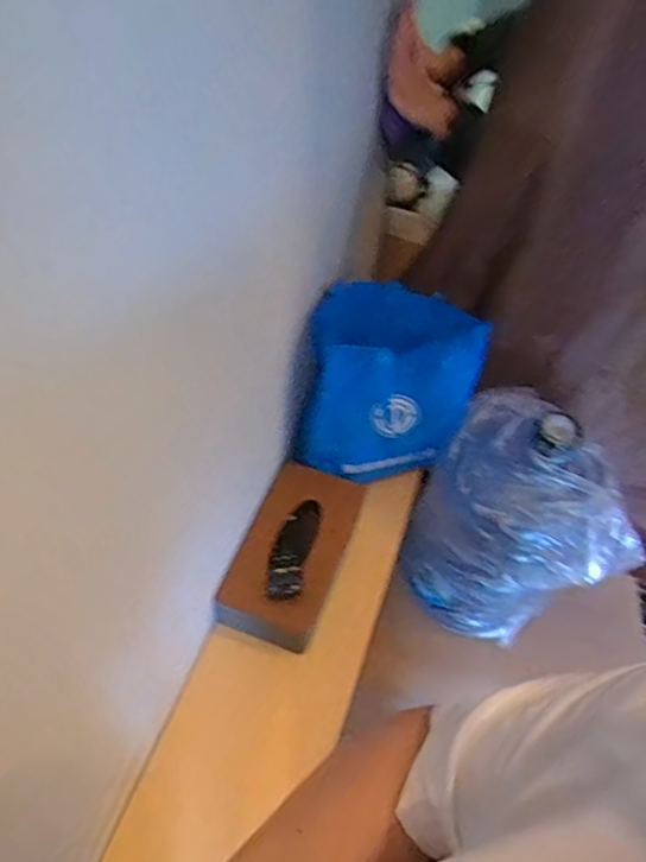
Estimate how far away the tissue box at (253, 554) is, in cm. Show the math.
Edges: (320, 472), (255, 636)
True size: about 24.3 cm
Size in pixels = sqrt((320 - 255)^2 + (636 - 472)^2) = 176 px
Focal length: about 660 px
Distance = focal length * true size / size in pixels = 660 * 24.3 / 176 = 91.1 cm
